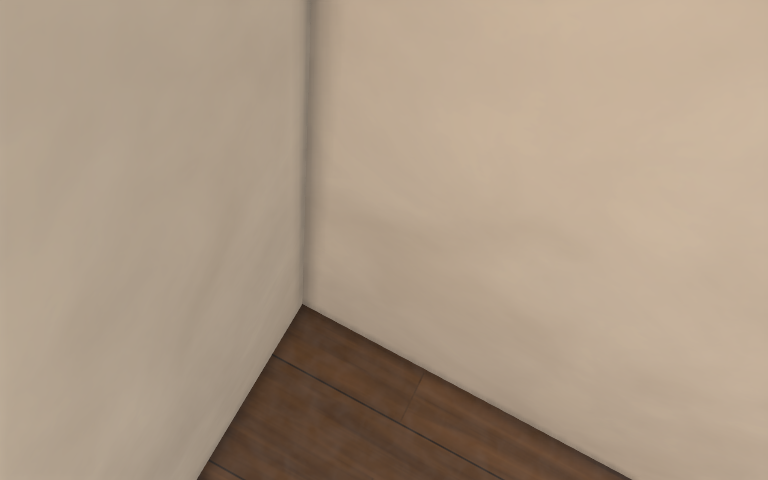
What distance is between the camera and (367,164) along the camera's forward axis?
946 millimetres

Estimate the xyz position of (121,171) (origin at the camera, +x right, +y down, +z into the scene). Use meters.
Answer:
(-0.207, -0.054, 0.513)

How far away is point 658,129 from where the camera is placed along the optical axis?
24.97 inches

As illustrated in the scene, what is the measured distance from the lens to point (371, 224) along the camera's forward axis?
1103 millimetres

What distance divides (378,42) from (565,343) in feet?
2.156

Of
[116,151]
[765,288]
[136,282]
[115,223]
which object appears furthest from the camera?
[765,288]

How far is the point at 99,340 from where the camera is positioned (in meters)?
0.628

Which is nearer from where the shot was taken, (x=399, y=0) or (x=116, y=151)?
(x=116, y=151)

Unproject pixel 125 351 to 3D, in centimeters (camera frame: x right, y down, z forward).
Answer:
(-27.9, 12.0, 70.3)

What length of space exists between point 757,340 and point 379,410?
0.932 m

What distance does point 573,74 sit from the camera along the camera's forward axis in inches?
24.69

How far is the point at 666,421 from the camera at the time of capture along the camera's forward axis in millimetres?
1206

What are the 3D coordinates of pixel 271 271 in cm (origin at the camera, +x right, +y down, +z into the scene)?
(-20.2, 5.6, 116.9)

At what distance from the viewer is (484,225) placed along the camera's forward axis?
3.065ft

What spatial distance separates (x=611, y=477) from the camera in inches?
62.61

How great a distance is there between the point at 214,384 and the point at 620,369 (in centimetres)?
71.5

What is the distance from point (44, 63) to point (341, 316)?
49.89 inches

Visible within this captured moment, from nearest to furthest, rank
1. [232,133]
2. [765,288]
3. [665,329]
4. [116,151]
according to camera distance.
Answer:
[116,151] < [232,133] < [765,288] < [665,329]

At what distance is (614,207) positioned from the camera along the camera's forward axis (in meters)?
0.764

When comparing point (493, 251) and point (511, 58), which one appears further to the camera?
point (493, 251)

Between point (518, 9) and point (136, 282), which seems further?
point (136, 282)

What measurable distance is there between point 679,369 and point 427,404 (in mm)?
717

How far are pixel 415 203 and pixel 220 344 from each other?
1.326 feet
